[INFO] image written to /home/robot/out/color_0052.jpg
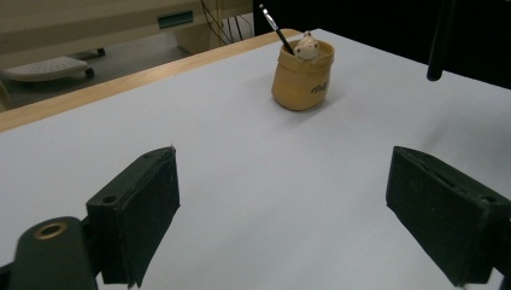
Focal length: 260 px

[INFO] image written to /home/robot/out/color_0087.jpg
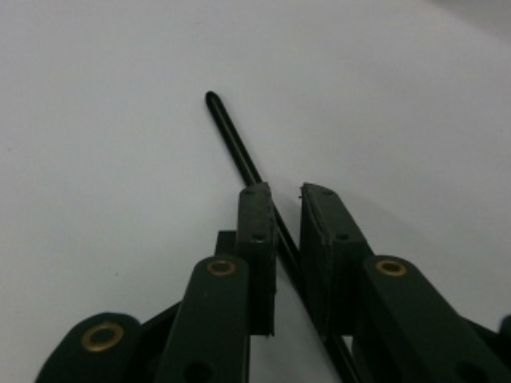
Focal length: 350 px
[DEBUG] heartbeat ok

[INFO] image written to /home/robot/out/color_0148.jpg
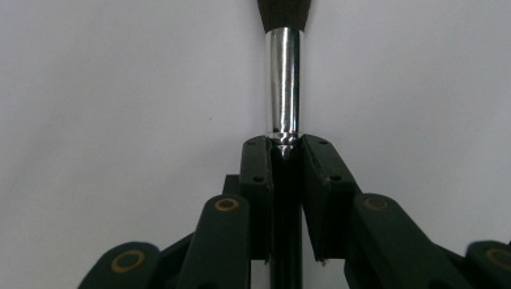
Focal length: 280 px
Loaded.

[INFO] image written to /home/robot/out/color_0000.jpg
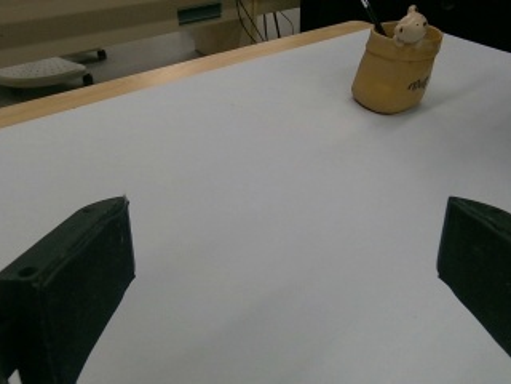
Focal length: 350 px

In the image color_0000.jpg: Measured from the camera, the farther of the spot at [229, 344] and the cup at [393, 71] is the cup at [393, 71].
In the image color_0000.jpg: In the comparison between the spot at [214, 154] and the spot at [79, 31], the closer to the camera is the spot at [214, 154].
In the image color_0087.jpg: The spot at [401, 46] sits 13.6 centimetres from the camera.
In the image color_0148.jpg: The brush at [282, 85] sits 8.9 centimetres from the camera.
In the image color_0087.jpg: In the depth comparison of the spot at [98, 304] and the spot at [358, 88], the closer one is the spot at [98, 304].
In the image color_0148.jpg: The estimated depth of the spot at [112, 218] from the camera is 11.2 centimetres.
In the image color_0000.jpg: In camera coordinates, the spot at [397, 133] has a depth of 35.9 centimetres.
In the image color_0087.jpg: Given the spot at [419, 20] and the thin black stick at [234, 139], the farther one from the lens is the spot at [419, 20].
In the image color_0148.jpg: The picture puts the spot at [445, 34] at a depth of 11.1 centimetres.
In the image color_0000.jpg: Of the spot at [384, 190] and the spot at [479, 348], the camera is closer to the spot at [479, 348].
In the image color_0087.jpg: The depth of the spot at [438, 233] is 11.1 centimetres.
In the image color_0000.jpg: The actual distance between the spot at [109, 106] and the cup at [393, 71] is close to 31.2 centimetres.
